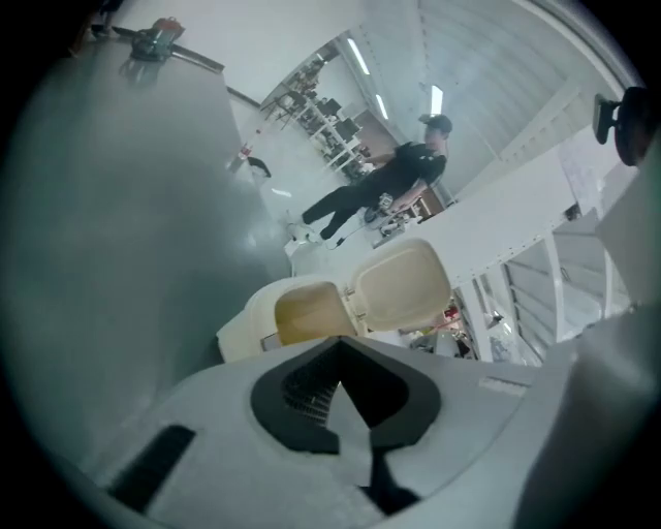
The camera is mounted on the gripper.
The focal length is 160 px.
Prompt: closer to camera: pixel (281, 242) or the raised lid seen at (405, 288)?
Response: The raised lid seen at (405, 288) is the nearer one.

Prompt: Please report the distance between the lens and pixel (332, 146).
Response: It's roughly 391.1 centimetres from the lens.

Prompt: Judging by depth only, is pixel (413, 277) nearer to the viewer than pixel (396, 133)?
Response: Yep

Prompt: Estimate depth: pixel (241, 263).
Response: About 60.3 centimetres from the camera.

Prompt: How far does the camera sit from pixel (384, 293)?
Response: It's roughly 37.7 centimetres from the lens.

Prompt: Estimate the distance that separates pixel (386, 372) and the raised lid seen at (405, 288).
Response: About 31.9 centimetres.

